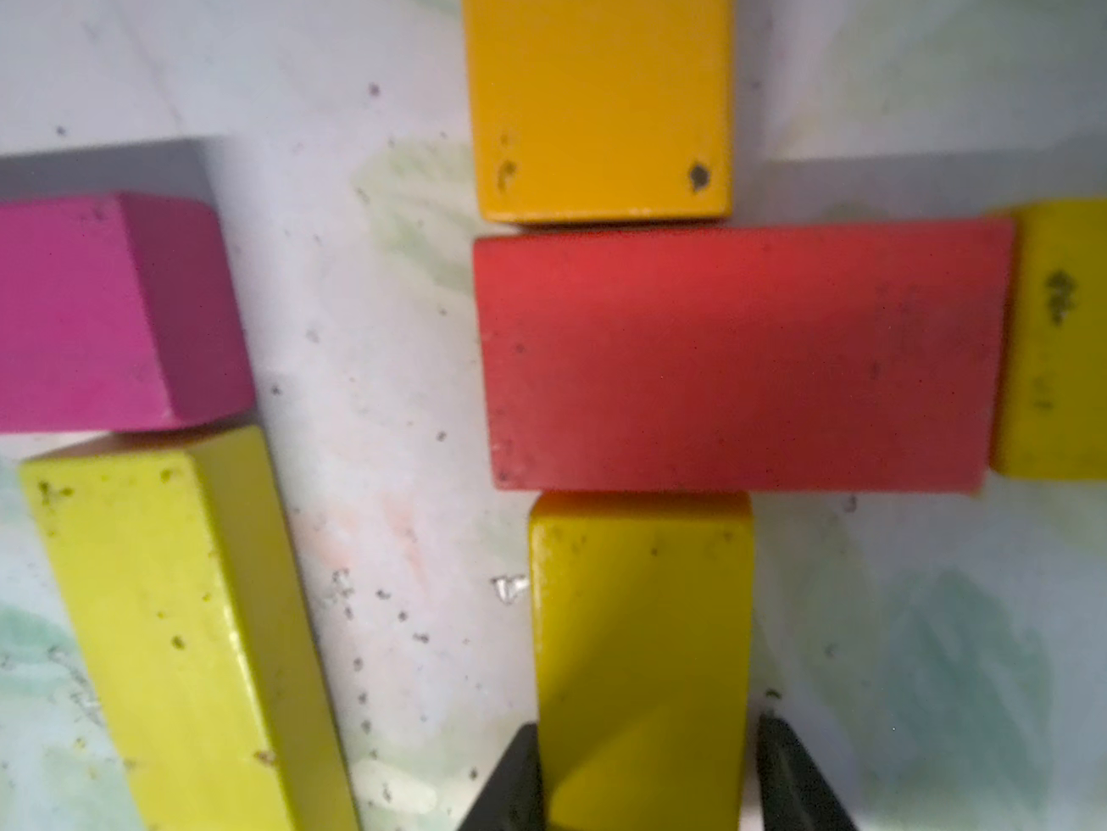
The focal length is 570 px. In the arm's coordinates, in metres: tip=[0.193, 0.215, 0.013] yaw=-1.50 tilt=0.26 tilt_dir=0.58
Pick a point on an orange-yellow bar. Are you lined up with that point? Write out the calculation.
Orange-yellow bar: pixel (598, 52)
Where the gripper would land: (660, 740)
Error right in the picture ≈ -0.007 m
Error up in the picture ≈ 0.092 m
Picture right, in the arm's axes = (cos(yaw), sin(yaw)) = (cos(-1.50), sin(-1.50)) = (0.071, -0.997)
Picture up, in the arm's axes = (-sin(yaw), cos(yaw)) = (0.997, 0.071)
Move = error right · picture right + error up · picture up = -0.007 · (0.071, -0.997) + 0.092 · (0.997, 0.071) = (0.091, 0.014) m
Goal = tip + move = (0.193, 0.215) + (0.091, 0.014) = (0.284, 0.229) m
Length of the move = √(0.091² + 0.014²) = 0.092 m
Lined up (within 0.02 m)? 0.092 ≥ 0.02, so no
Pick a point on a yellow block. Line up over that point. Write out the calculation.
Yellow block: pixel (639, 641)
Where the gripper would land: (660, 740)
Error right in the picture ≈ -0.002 m
Error up in the picture ≈ 0.027 m
Picture right, in the arm's axes = (cos(yaw), sin(yaw)) = (cos(-1.50), sin(-1.50)) = (0.071, -0.997)
Picture up, in the arm's axes = (-sin(yaw), cos(yaw)) = (0.997, 0.071)
Move = error right · picture right + error up · picture up = -0.002 · (0.071, -0.997) + 0.027 · (0.997, 0.071) = (0.027, 0.004) m
Goal = tip + move = (0.193, 0.215) + (0.027, 0.004) = (0.220, 0.219) m
Length of the move = √(0.027² + 0.004²) = 0.027 m
Lined up already (within 0.02 m)? 0.027 ≥ 0.02, so no
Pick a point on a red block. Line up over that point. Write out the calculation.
Red block: pixel (739, 355)
Where the gripper would land: (660, 740)
Error right in the picture ≈ 0.009 m
Error up in the picture ≈ 0.062 m
Picture right, in the arm's axes = (cos(yaw), sin(yaw)) = (cos(-1.50), sin(-1.50)) = (0.071, -0.997)
Picture up, in the arm's axes = (-sin(yaw), cos(yaw)) = (0.997, 0.071)
Move = error right · picture right + error up · picture up = 0.009 · (0.071, -0.997) + 0.062 · (0.997, 0.071) = (0.062, -0.005) m
Goal = tip + move = (0.193, 0.215) + (0.062, -0.005) = (0.255, 0.210) m
Length of the move = √(0.062² + (-0.005)²) = 0.062 m
Lined up already (within 0.02 m)? 0.062 ≥ 0.02, so no
